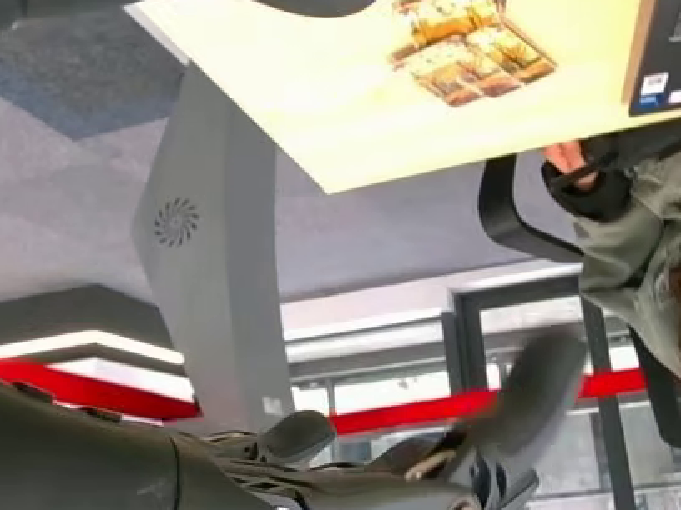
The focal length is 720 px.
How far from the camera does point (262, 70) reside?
47.8 centimetres

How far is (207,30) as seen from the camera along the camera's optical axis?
0.435 metres

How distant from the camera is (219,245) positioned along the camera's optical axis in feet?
4.174

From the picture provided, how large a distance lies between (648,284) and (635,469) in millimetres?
2673

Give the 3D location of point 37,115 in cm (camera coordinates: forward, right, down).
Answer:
(190.0, -75.8, -34.8)

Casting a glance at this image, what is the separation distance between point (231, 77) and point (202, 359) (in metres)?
0.819

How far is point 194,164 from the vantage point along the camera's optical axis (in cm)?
133.2

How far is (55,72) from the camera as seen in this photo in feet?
5.674

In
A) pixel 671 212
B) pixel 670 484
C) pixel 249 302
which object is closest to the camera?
pixel 671 212

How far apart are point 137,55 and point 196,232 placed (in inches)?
23.83

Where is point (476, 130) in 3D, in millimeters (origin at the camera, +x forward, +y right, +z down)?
(573, 109, -99)

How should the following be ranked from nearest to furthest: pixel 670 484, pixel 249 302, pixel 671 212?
1. pixel 671 212
2. pixel 249 302
3. pixel 670 484

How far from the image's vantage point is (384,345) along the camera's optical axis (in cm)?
398.2

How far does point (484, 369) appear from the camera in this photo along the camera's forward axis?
3.590 m

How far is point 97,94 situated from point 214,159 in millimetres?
663

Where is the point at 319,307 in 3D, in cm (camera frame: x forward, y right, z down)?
(375.4, -10.1, 27.6)

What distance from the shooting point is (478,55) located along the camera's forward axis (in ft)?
1.539

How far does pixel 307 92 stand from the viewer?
1.653 feet

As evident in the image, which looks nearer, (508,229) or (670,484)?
(508,229)

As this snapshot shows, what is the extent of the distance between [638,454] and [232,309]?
2.597 metres

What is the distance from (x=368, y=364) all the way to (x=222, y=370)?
2836 mm
